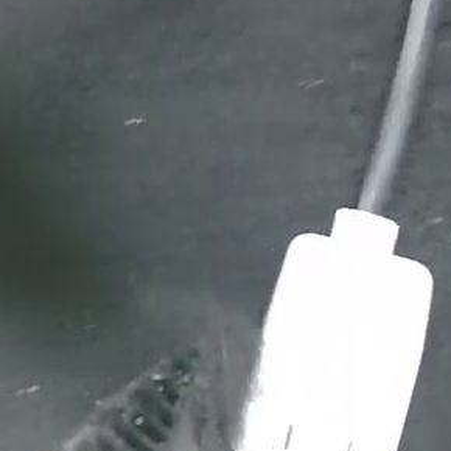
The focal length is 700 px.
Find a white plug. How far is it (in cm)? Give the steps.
Location: (349, 314)
Opposite edges: (262, 334), (416, 373)
Size in pixels = sqrt((416 - 262)^2 + (373 - 334)^2) = 159 px
Actual size ≈ 3.1 cm
Distance from the camera = focal length * actual size / size in pixels = 700 * 3.1 / 159 = 13.6 cm
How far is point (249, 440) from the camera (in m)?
0.136
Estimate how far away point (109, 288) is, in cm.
14.9
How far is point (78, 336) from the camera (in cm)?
14.9
